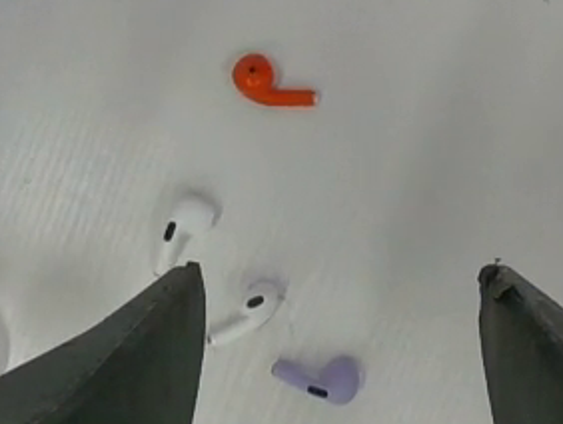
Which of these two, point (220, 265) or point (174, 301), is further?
point (220, 265)

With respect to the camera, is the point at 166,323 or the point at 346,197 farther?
the point at 346,197

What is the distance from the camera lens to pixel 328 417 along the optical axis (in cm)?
30.2

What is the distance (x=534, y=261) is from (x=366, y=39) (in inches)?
4.26

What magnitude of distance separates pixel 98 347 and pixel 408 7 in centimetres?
22.6

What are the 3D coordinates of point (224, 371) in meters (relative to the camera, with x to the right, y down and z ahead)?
(-0.021, 0.060, 0.301)

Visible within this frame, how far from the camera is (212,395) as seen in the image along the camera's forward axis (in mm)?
302

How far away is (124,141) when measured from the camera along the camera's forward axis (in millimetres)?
298

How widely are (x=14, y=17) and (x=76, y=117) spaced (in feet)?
0.142

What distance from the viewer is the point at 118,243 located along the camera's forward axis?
0.983ft

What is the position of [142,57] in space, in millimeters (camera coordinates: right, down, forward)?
(-51, -58, 297)

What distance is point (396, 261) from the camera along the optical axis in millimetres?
299

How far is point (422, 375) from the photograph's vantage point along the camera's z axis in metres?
0.301

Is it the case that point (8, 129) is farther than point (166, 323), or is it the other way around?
point (8, 129)

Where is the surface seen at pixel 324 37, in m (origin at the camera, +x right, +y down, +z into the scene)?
(0.017, -0.067, 0.296)

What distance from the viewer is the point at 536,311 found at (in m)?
0.114

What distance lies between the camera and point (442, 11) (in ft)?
0.967

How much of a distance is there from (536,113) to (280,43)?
103mm

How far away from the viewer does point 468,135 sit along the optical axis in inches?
11.68

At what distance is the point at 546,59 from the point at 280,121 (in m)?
0.106

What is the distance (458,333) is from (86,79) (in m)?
0.171
